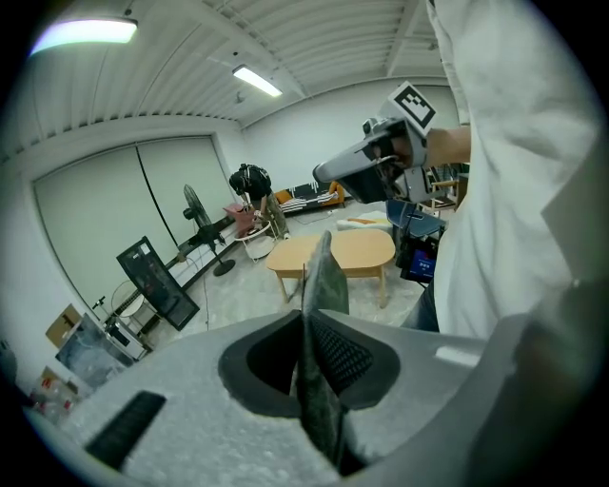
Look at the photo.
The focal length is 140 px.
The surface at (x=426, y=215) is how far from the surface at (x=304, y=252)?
From the surface at (x=304, y=252) to the surface at (x=426, y=215) it is 1199mm.
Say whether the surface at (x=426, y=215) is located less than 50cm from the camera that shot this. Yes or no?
no
